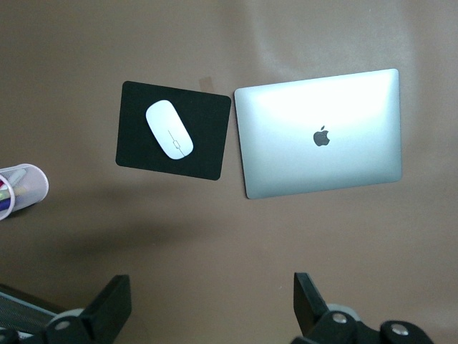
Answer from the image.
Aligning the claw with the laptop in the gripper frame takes 0.18 metres to the right and 0.11 metres up.
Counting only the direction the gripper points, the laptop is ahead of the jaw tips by 0.37 metres.
